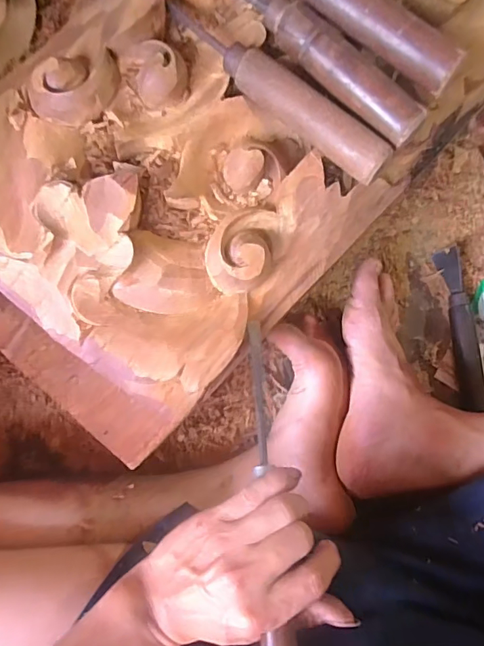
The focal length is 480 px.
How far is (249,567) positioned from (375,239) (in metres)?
0.38

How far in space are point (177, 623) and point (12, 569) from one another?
15.3 centimetres

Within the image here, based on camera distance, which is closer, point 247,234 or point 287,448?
point 247,234

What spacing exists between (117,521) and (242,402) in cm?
16.4

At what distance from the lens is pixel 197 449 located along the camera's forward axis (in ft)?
1.57

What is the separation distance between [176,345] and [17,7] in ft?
1.18

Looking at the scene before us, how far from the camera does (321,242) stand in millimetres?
356

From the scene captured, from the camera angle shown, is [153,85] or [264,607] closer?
[264,607]

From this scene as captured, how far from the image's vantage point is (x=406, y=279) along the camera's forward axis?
52.5 cm

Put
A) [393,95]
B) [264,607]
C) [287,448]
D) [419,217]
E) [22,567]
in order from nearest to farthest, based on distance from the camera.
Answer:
1. [264,607]
2. [393,95]
3. [22,567]
4. [287,448]
5. [419,217]

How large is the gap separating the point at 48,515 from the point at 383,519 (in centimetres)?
28.3

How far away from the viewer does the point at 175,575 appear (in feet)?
0.93

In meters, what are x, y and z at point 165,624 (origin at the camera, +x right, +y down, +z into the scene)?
(-0.047, 0.184, 0.281)

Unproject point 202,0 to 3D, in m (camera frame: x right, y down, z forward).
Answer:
(-0.025, -0.217, 0.364)

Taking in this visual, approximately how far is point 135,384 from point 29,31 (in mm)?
365

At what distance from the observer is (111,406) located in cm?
52.1

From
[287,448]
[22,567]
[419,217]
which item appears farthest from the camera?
[419,217]

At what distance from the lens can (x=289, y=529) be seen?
27.2 centimetres

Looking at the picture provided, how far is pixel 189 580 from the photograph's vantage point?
0.28m

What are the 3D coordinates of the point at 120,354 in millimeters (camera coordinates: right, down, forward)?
(-80, 22, 331)

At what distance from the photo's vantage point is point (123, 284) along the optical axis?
1.085 ft

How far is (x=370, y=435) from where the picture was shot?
0.42 meters
